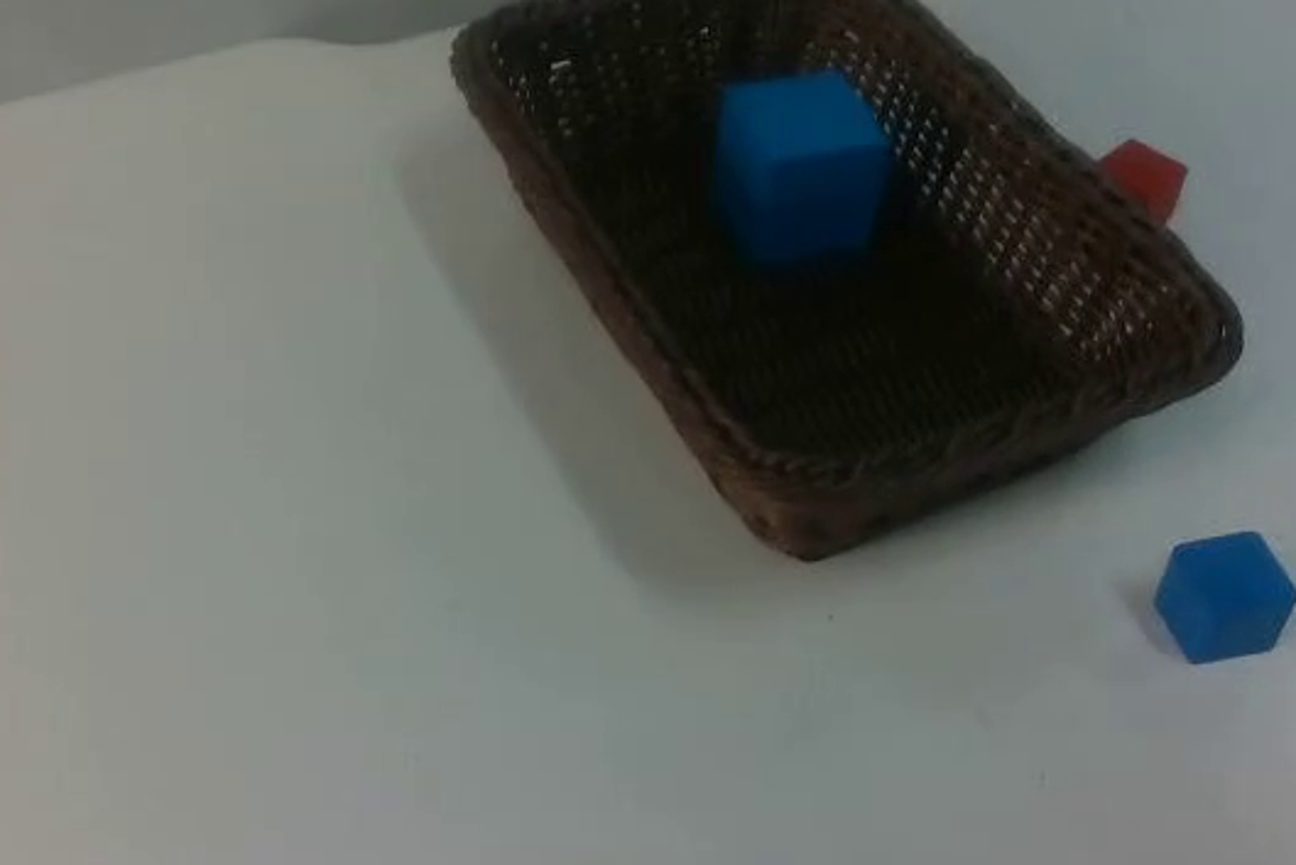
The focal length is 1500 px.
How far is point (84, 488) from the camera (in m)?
0.540
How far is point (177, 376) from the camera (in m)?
0.579
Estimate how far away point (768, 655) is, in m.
0.493
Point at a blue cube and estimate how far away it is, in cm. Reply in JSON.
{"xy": [804, 167], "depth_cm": 56.2}
